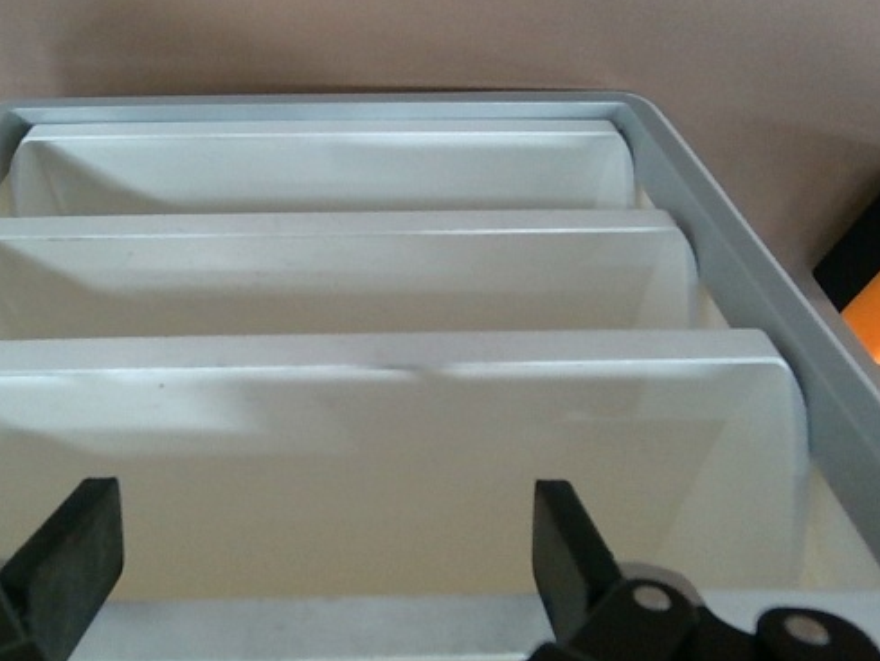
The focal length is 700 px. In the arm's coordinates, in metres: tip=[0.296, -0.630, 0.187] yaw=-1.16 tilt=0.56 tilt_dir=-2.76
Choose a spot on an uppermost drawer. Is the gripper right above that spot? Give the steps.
Uppermost drawer: at (332, 631)
Where the gripper would land: (335, 410)
Error right in the picture ≈ 0.003 m
Error up in the picture ≈ 0.007 m (measured in the arm's xy plane; from this camera angle, the point appears below the landing spot)
Picture right, in the arm's axes = (cos(yaw), sin(yaw)) = (cos(-1.16), sin(-1.16)) = (0.399, -0.917)
Picture up, in the arm's axes = (-sin(yaw), cos(yaw)) = (0.917, 0.399)
Move = error right × picture right + error up × picture up = 0.003 × (0.399, -0.917) + 0.007 × (0.917, 0.399) = (0.008, 0.000) m
Target = tip + move = (0.296, -0.630) + (0.008, 0.000) = (0.304, -0.630) m
Length of the move = √(0.008² + 0.000²) = 0.008 m
Lined up (within 0.02 m)? 0.008 < 0.02, so yes
